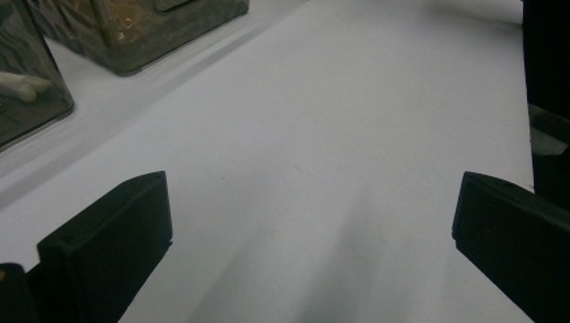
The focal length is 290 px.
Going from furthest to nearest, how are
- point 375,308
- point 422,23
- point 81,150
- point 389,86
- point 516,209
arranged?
point 422,23 → point 389,86 → point 81,150 → point 375,308 → point 516,209

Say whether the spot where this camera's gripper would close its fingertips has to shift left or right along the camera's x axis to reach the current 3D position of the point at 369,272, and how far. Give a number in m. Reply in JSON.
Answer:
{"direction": "right", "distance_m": 0.030}

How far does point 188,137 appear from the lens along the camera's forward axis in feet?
0.565

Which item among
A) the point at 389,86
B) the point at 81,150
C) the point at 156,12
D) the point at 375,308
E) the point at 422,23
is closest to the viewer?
the point at 375,308

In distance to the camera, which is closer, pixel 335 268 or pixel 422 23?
pixel 335 268

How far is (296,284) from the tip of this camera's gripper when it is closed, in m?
0.049

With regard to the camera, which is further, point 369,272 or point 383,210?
point 383,210

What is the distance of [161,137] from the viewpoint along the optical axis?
16.9 centimetres

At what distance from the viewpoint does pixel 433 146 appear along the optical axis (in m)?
0.199

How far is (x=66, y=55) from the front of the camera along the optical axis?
20.3cm

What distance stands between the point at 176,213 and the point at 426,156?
15.7cm

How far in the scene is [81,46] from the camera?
198mm

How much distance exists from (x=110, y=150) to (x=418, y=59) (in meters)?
0.265

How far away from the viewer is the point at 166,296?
0.118 m

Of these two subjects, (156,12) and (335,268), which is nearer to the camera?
(335,268)

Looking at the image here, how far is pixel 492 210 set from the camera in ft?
0.234

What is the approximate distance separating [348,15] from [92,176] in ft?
0.942

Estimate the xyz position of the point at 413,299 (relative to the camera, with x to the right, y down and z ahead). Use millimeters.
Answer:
(58, 62, 131)

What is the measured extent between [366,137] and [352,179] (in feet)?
0.127

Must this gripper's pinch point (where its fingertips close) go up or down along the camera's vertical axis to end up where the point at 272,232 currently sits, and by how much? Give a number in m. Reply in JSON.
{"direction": "down", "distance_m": 0.027}

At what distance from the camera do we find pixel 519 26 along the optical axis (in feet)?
1.205

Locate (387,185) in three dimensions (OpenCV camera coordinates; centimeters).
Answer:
(6.0, 1.4, 17.2)

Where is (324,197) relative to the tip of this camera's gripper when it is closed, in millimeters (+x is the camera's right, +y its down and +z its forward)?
(12, 12, 46)

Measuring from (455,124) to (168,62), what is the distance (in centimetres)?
21.8

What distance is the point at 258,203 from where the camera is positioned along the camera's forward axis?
15.1 centimetres

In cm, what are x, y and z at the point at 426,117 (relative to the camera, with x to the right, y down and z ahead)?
(10.6, -3.3, 21.9)
